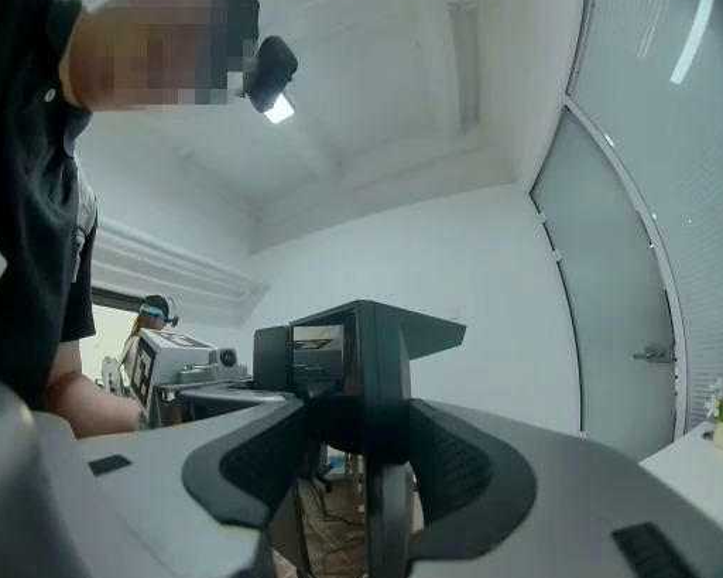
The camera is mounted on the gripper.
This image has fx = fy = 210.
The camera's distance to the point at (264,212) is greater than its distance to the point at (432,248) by 3.2 ft.
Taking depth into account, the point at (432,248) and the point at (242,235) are 7.7 ft apart.
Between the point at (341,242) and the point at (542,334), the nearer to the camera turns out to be the point at (542,334).
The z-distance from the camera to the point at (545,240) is 4.7 ft.
